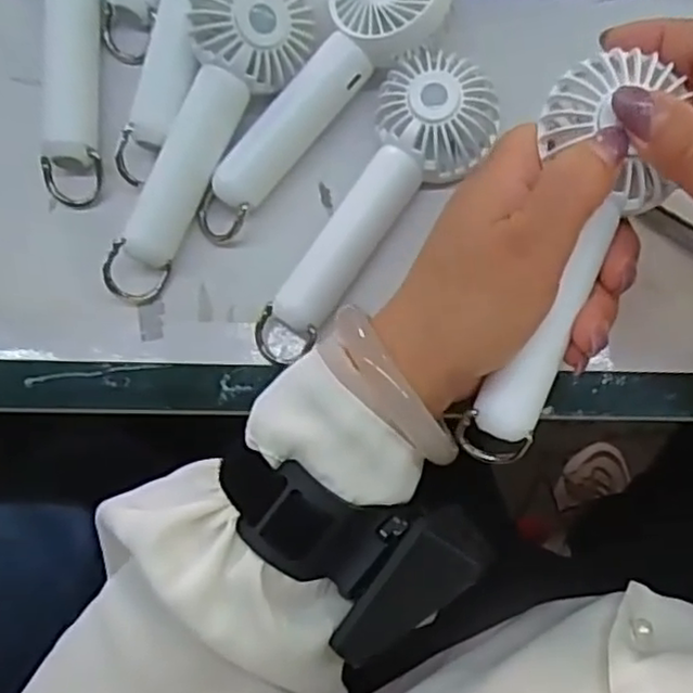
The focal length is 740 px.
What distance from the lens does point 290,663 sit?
0.273 metres

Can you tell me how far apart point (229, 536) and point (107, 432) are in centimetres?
44.5

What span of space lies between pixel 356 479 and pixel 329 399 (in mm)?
30

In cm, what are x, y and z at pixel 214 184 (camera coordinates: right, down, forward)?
(-6.1, -7.5, 36.1)

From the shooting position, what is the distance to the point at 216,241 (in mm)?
372

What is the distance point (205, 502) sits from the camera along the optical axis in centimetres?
27.2

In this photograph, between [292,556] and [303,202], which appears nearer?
[292,556]

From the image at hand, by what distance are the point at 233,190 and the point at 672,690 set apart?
0.276 meters

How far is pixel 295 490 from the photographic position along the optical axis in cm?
26.0

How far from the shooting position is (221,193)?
14.17 inches

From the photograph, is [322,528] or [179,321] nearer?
[322,528]

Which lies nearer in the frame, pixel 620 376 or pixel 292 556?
pixel 292 556

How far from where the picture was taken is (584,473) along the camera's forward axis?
2.745 ft

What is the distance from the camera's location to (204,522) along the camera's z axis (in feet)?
0.883

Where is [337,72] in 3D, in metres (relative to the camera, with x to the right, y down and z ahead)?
(-0.003, -0.126, 0.351)

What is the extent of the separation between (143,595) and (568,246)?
0.190 m

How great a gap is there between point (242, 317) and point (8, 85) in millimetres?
176

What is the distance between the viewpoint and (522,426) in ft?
0.897

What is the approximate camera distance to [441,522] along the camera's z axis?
262 mm

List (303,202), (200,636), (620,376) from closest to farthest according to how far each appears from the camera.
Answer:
1. (200,636)
2. (620,376)
3. (303,202)

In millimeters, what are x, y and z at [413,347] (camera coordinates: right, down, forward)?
(23, 1, 250)

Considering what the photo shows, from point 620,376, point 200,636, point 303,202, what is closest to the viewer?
point 200,636

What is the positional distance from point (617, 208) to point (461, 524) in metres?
0.130
